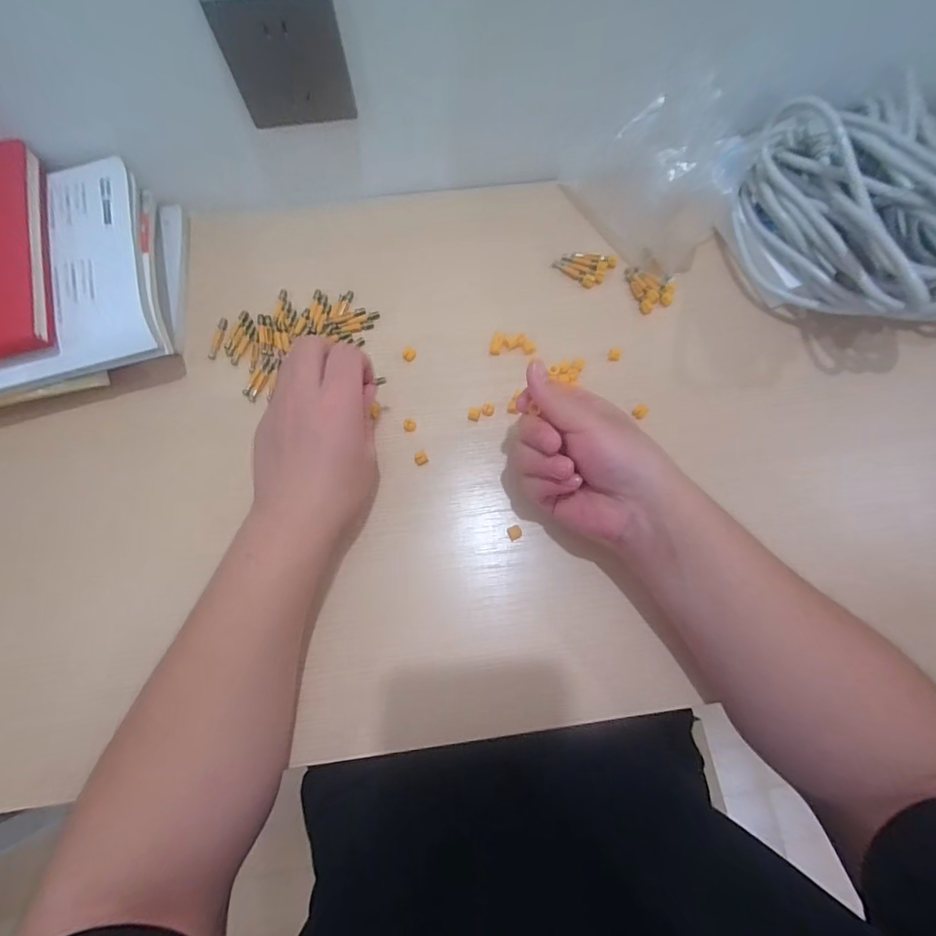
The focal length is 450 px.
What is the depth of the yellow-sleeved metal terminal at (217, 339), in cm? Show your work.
Edge pixels: (224, 318), (212, 360)
Physical size ≈ 4.0 cm
Size in pixels = √((224 - 212)² + (360 - 318)²) = 44 px
Distance from the camera = focal length · physical size / size in pixels = 450 · 4.0 / 44 = 40.9 cm
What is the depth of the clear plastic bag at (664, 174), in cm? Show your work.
Edge pixels: (589, 221), (736, 113)
Physical size ≈ 16.7 cm
Size in pixels = √((736 - 589)² + (221 - 113)²) = 182 px
Distance from the camera = focal length · physical size / size in pixels = 450 · 16.7 / 182 = 41.3 cm
